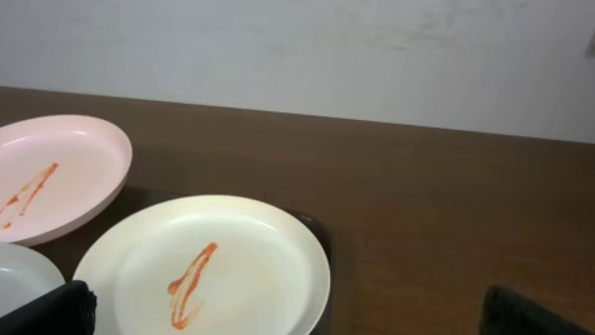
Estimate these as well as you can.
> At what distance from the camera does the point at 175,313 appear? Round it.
roughly 12 inches
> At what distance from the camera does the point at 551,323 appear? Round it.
roughly 3 inches
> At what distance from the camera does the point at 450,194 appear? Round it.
roughly 18 inches
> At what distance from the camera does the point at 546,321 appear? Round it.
roughly 3 inches
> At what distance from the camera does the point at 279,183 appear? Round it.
roughly 18 inches
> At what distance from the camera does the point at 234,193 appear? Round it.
roughly 17 inches
